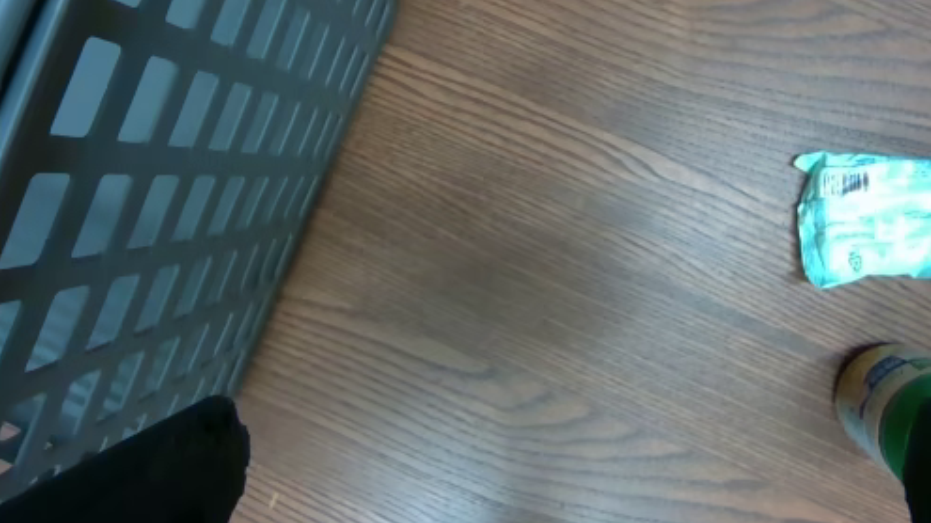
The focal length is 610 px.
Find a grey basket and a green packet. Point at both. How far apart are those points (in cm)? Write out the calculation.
Grey basket: at (136, 162), depth ~ 18.0 cm
Green packet: at (901, 215), depth ~ 33.8 cm
Gap across the image ~ 32.0 cm
Depth gap = 33.8 - 18.0 = 15.8 cm
Straight-line distance = sqrt(gap across the image**2 + depth gap**2) = sqrt(32.0**2 + 15.8**2) = 35.7 cm
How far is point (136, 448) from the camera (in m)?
0.08
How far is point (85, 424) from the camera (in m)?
0.21
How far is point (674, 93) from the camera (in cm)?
37.4
